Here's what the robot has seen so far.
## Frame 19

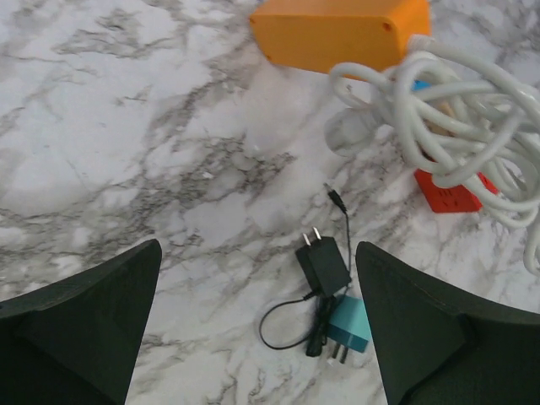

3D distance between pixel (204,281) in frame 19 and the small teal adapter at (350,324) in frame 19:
13.9 centimetres
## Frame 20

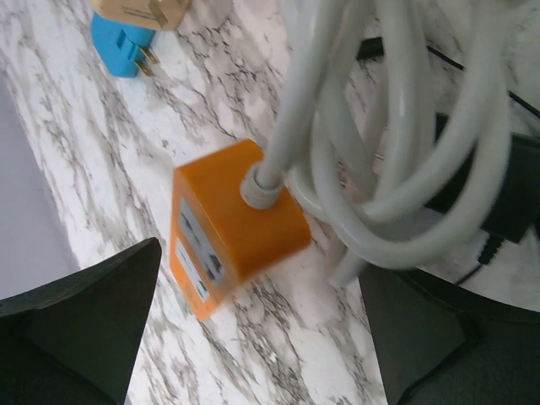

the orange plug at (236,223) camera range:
11.1 centimetres
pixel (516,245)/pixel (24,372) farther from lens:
Pixel (516,245)
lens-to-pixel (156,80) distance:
25.7 centimetres
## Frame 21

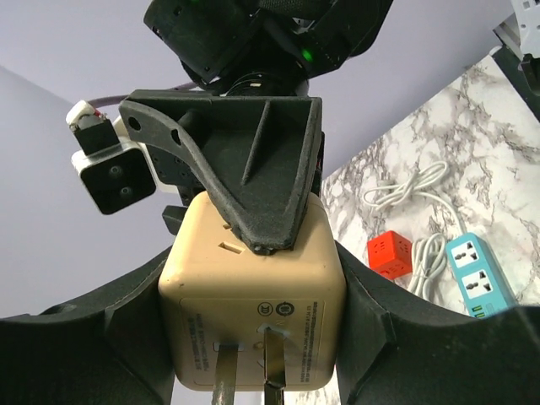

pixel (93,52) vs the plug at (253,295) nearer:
The plug at (253,295)
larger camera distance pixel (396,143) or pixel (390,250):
Pixel (396,143)
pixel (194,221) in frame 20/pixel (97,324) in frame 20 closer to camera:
Pixel (97,324) in frame 20
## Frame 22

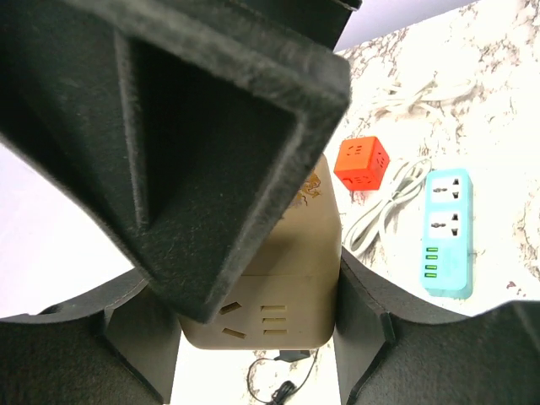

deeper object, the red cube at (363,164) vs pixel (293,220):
The red cube at (363,164)
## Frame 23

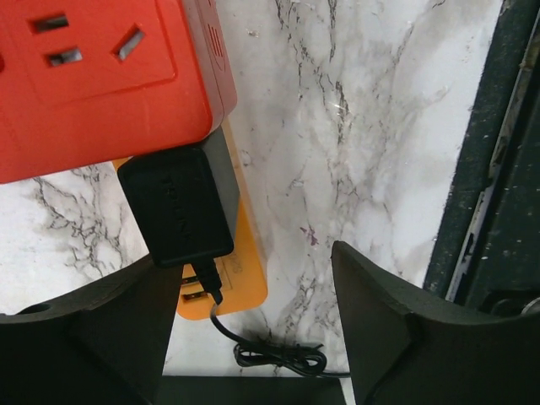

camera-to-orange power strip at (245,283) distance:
16.4 centimetres
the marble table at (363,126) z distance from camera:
16.9 centimetres
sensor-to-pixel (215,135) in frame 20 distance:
23.0 centimetres
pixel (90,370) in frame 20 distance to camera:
9.2 centimetres
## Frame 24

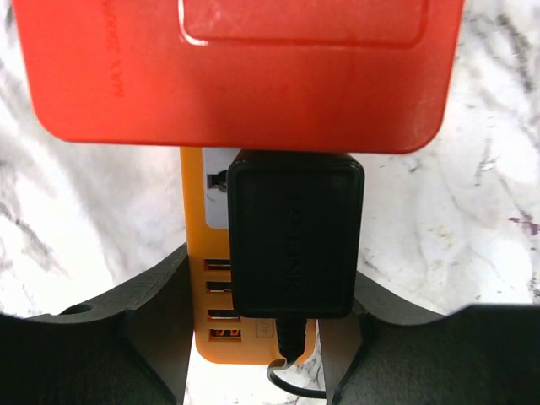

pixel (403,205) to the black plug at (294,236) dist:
9.5 centimetres
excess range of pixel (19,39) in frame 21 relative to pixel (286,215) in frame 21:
66.8 centimetres
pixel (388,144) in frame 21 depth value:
80.1 centimetres
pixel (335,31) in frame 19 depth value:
23.2 centimetres
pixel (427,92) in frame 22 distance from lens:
50.5 centimetres
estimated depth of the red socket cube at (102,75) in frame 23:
7.0 centimetres
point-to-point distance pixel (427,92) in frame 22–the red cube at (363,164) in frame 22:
16.2 centimetres
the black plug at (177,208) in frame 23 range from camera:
9.6 centimetres
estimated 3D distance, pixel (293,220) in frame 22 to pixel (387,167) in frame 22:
45.8 centimetres
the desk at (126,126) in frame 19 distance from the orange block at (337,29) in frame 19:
18.2 centimetres
